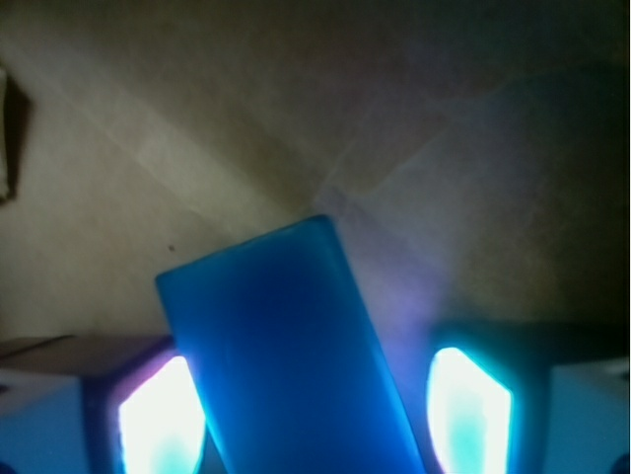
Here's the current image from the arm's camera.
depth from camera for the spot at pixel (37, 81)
Roughly 5.4 centimetres

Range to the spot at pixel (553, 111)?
Roughly 4.6 centimetres

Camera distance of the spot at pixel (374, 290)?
Roughly 5.0 centimetres

